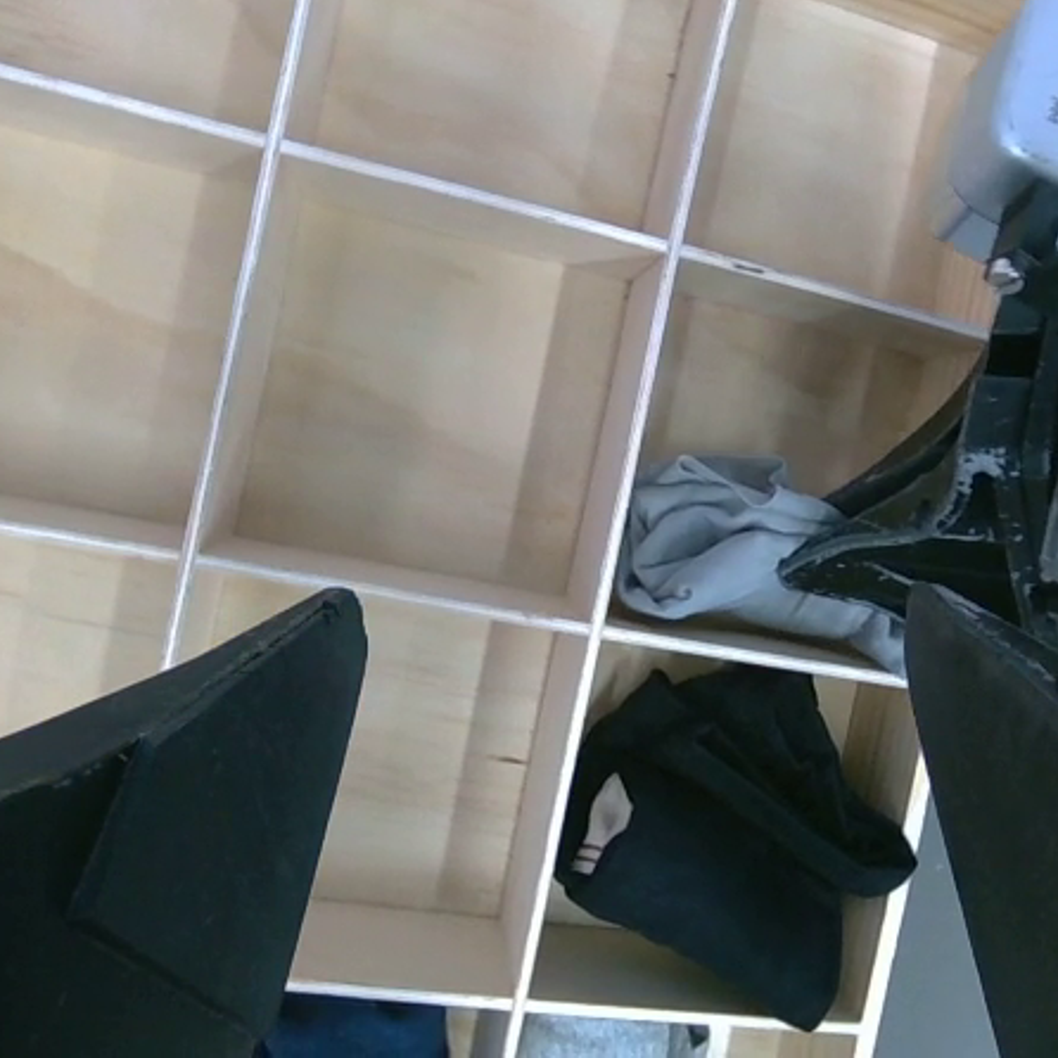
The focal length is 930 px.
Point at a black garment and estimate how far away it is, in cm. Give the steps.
Position in the image: (746, 843)
Endpoints: (670, 946), (813, 689)
Apparent size = √((813 - 670)² + (946 - 689)²) = 294 px
Actual size ≈ 8.4 cm
Distance from the camera = focal length × actual size / apparent size = 930 × 8.4 / 294 = 26.6 cm
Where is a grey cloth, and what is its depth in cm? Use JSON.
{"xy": [715, 523], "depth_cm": 27.8}
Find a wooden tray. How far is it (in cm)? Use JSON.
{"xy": [297, 257], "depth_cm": 28.3}
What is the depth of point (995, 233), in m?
0.145
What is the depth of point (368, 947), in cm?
27.1
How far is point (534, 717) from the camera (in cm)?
30.4
